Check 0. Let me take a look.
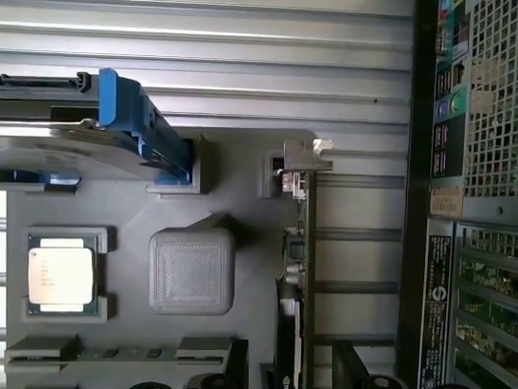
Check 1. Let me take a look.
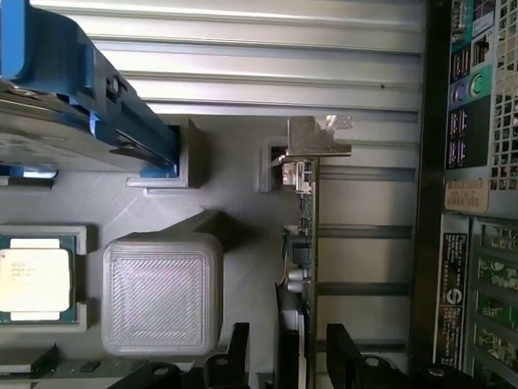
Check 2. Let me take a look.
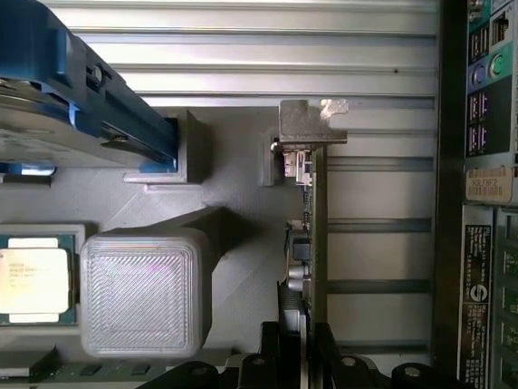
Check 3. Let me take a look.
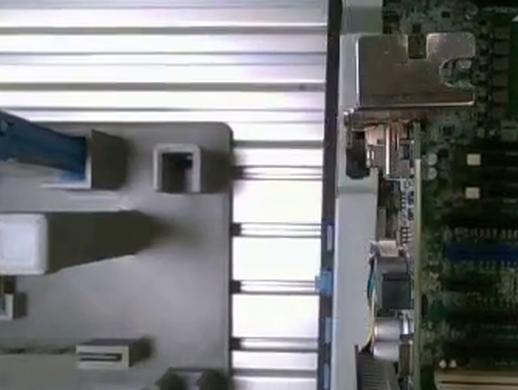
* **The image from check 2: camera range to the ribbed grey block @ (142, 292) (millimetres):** 78
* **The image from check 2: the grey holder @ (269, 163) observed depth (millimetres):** 180
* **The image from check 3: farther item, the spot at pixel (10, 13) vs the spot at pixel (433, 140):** spot at pixel (10, 13)
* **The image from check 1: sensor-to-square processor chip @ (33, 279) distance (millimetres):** 199
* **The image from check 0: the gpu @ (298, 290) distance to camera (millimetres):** 195
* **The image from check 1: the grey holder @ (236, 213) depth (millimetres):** 221
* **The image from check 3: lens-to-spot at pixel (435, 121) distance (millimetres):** 387
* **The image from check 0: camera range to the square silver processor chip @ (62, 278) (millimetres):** 242
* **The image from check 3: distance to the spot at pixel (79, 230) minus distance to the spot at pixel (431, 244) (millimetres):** -54
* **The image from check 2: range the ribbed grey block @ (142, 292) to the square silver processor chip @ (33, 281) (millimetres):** 164
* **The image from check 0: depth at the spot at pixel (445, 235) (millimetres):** 255
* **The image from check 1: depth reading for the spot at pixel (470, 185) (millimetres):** 188
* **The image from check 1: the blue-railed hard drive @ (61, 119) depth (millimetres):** 89
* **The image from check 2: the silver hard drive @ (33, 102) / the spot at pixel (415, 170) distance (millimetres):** 206
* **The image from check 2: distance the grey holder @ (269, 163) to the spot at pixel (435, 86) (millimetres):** 126
